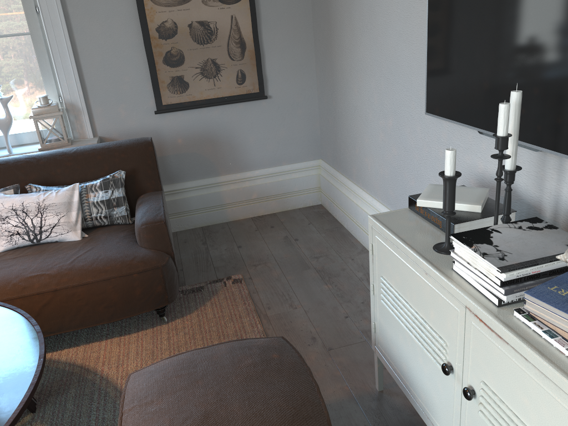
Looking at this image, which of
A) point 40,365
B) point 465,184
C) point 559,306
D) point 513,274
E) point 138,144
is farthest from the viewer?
point 138,144

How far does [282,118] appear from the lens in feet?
11.9

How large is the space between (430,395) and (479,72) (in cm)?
110

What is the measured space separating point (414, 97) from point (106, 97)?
2.04 metres

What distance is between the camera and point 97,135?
10.9 feet

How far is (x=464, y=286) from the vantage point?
124cm

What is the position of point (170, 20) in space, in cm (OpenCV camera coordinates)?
(-73, -122, 316)

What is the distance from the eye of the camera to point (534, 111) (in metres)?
1.52

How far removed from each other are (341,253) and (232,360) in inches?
64.8

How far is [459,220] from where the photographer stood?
4.87ft

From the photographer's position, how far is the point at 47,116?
3041mm

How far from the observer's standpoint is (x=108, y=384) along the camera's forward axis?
84.0 inches

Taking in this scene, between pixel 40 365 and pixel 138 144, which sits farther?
pixel 138 144

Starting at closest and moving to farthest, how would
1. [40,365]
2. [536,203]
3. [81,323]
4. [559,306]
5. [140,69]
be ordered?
[559,306]
[40,365]
[536,203]
[81,323]
[140,69]

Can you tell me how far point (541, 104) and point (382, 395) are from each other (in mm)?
1213

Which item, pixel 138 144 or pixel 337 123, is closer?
pixel 138 144

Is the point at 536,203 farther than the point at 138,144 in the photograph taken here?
No

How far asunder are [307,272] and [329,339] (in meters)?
0.66

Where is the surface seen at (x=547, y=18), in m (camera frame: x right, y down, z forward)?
(0.75, -0.55, 1.41)

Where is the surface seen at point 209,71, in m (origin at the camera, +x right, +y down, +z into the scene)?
(-0.51, -0.94, 3.34)

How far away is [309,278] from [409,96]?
1152mm

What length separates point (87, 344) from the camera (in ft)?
7.96

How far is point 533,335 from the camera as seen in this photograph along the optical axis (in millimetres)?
1040
